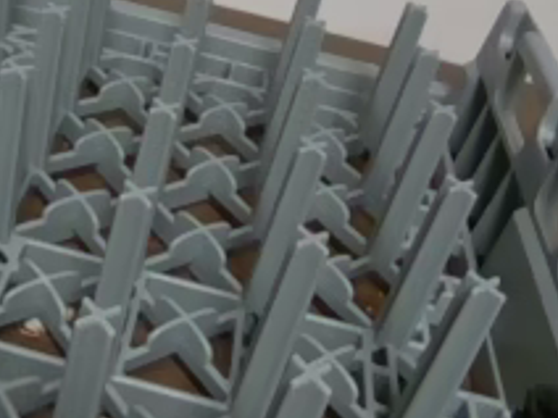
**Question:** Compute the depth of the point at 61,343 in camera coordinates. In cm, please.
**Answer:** 30.2 cm.

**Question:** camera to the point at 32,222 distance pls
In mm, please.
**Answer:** 339 mm.

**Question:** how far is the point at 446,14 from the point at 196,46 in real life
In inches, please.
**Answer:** 10.5 in.

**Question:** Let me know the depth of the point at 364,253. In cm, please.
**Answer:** 39.0 cm.

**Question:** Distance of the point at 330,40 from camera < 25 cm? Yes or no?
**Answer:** No.

